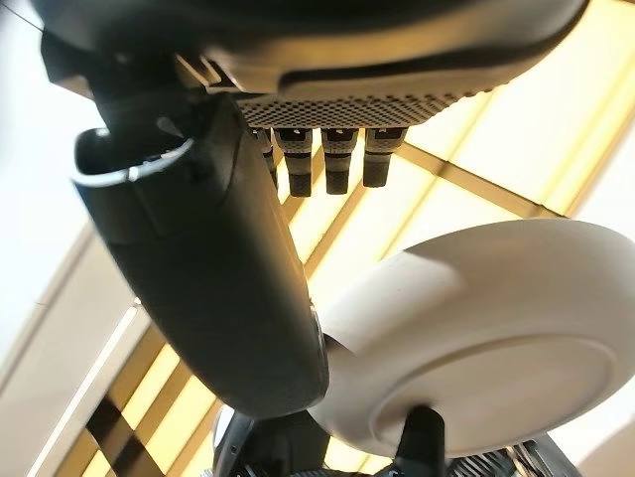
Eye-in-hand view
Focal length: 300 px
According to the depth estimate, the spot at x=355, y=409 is 16.5 centimetres from the camera.
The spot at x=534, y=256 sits 13.4 centimetres from the camera.
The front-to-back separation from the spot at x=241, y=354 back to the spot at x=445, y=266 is 6.5 centimetres.
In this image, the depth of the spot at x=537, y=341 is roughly 13.9 centimetres.
